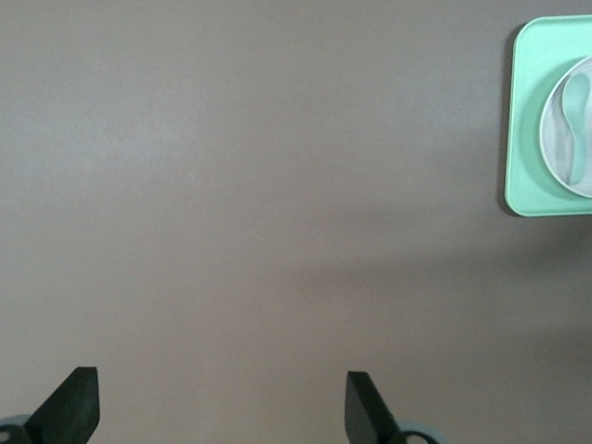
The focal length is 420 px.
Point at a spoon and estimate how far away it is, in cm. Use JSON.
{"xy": [576, 90], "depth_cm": 56.3}
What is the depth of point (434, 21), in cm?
56.2
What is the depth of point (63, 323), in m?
0.622
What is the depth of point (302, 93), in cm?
57.6
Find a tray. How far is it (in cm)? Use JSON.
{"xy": [552, 44], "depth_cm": 56.4}
